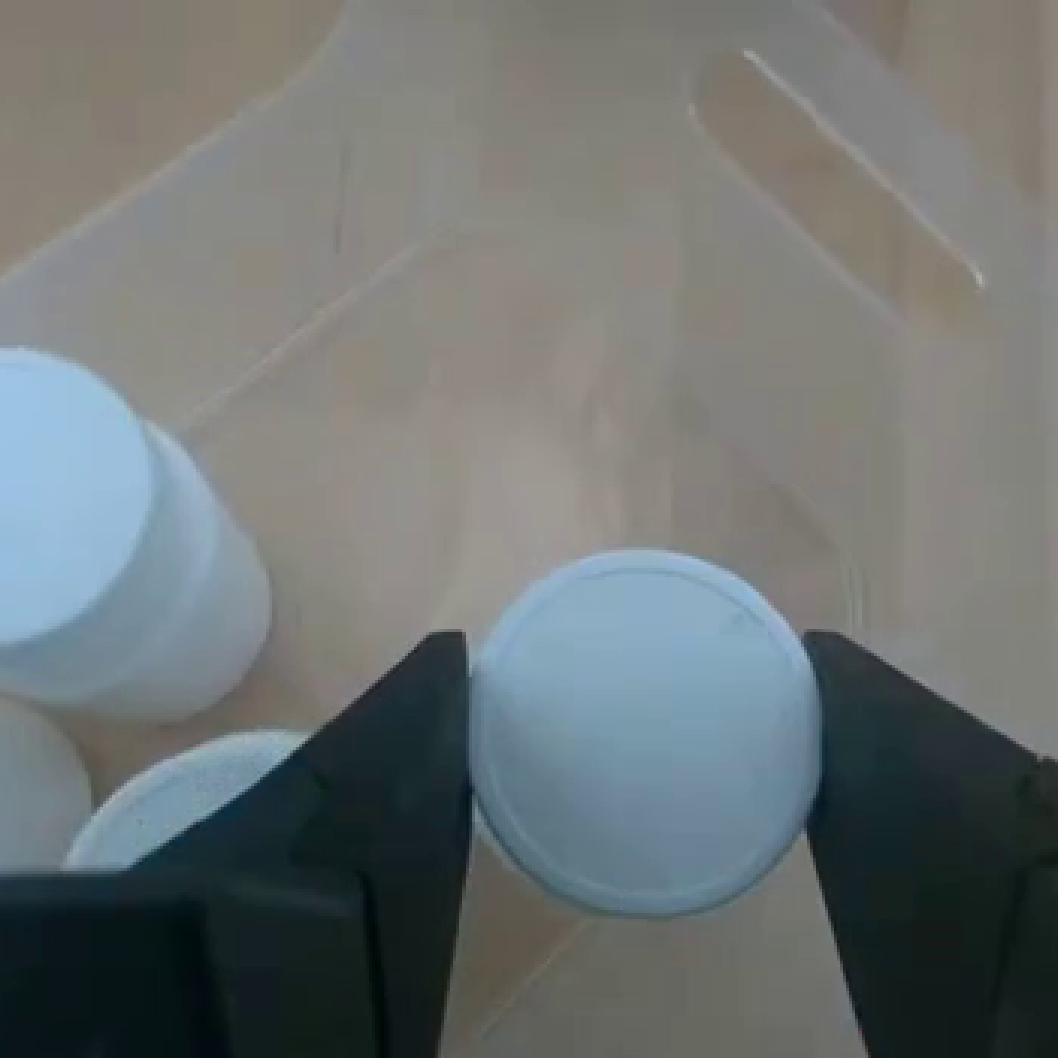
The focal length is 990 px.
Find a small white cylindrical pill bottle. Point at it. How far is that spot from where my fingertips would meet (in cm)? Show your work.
Where the fingertips would meet: pixel (621, 711), depth ≈ 10.9 cm
Small white cylindrical pill bottle: pixel (645, 730), depth ≈ 9.7 cm
Forward = object depth - fingertip depth = 9.7 - 10.9 = -1.2 cm
Right of the fingertips ≈ 0.1 cm
Down from the fingertips ≈ 0.0 cm
Total distance = √(forward² + right² + down²) = √((-1.2)² + 0.1² + 0.0²) = 1.2 cm
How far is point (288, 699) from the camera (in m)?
0.178
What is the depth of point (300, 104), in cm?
21.0
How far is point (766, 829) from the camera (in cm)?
9.5
